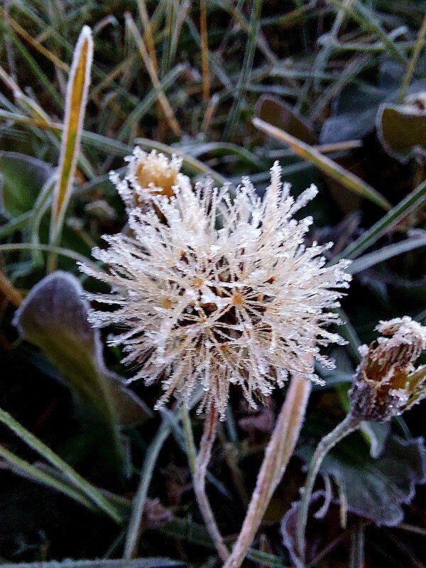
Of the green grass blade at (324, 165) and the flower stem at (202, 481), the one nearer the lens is the flower stem.
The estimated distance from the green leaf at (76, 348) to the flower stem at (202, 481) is 3.2 cm.
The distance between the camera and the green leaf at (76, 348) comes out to 13.3 cm.
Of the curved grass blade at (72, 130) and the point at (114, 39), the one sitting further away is the point at (114, 39).
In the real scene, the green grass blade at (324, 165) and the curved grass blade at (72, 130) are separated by 5.1 cm, point to point.
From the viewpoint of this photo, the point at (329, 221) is 17.8 cm away.
